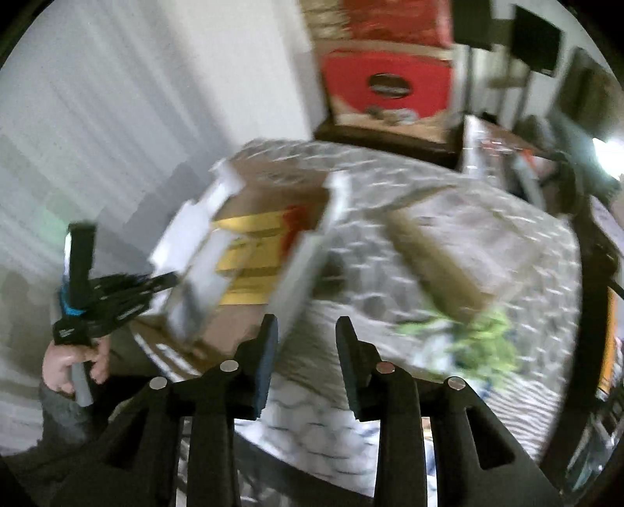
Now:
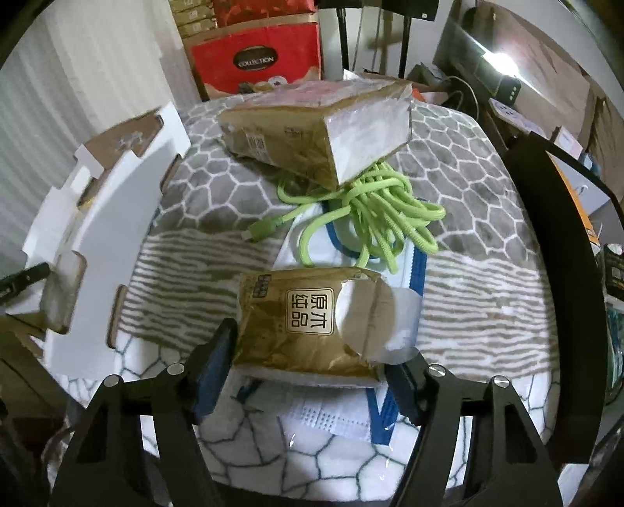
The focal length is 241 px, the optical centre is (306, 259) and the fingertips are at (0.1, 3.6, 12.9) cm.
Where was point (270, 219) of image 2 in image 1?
[415, 321]
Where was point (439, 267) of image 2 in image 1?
[501, 381]
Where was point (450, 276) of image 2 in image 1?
[504, 388]
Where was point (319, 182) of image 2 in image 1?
[459, 315]
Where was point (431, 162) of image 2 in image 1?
[529, 291]
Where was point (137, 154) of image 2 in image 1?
[313, 233]
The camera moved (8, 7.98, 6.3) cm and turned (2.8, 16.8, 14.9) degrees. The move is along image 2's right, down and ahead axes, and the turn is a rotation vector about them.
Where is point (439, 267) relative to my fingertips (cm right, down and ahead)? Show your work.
In image 1: (501, 381)
Lens distortion: too large to triangulate
Depth ≈ 14.7 cm
Right of the camera ≈ 9.1 cm
Down from the camera ≈ 0.6 cm
Offset = (right, down, depth) − fingertips = (9.1, 0.6, 14.7) − (0.1, 3.6, 12.9) = (9.0, -3.0, 1.8) cm
Between the fingers? no
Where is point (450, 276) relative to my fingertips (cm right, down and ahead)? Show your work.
In image 1: (504, 388)
Lens distortion: too large to triangulate
Depth ≈ 14.3 cm
Right of the camera ≈ 9.8 cm
Down from the camera ≈ 1.2 cm
Offset = (right, down, depth) − fingertips = (9.8, 1.2, 14.3) − (0.1, 3.6, 12.9) = (9.7, -2.4, 1.4) cm
Between the fingers? no
